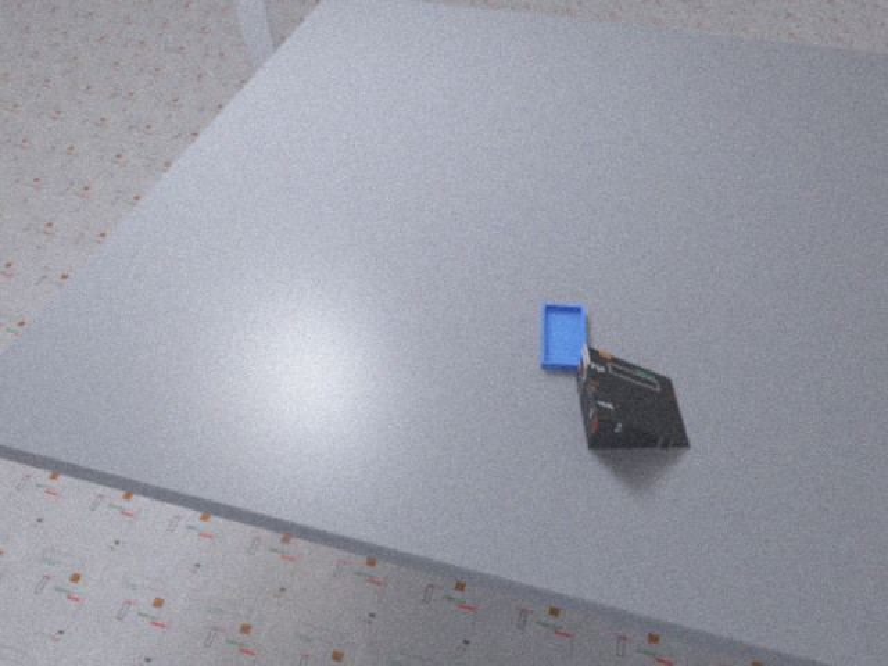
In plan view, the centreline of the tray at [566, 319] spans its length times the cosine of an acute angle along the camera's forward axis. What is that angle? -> 7°
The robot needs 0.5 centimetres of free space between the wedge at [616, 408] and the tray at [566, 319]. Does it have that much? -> Yep
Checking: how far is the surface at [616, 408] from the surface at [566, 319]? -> 15.2 centimetres
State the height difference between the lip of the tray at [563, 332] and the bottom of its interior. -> 0.8 centimetres
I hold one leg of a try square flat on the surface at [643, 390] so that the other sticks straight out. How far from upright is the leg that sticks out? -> 30°
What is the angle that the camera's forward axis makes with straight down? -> 41°
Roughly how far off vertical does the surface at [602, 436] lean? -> 0°
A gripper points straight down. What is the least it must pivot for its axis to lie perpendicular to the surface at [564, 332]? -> 0°
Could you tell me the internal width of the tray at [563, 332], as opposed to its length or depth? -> 3.9 centimetres
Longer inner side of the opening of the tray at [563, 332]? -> 7.8 centimetres
